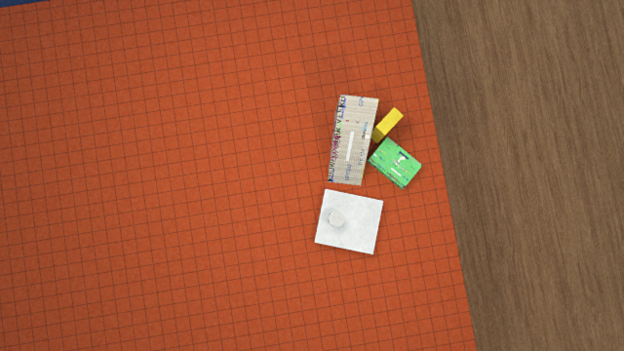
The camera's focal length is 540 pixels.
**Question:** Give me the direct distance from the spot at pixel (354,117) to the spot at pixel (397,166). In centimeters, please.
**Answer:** 16.3cm.

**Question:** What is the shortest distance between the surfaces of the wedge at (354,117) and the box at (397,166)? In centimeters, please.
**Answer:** 0.7cm.

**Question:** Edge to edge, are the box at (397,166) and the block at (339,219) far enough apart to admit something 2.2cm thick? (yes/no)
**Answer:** Yes.

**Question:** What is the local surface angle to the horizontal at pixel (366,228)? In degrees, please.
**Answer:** 0 deg.

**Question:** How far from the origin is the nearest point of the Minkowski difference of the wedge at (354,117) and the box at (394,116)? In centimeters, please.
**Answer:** 0.6cm.

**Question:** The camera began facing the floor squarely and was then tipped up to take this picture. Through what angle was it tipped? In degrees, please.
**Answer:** 5 deg.

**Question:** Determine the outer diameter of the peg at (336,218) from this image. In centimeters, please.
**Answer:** 3.2cm.

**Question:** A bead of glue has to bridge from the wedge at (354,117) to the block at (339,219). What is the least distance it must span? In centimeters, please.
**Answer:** 1.7cm.

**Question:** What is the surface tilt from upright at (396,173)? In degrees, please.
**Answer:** 89 deg.

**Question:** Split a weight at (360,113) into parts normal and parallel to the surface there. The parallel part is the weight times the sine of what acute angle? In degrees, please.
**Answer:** 49 deg.

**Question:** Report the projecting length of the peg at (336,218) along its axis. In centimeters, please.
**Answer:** 3.1cm.

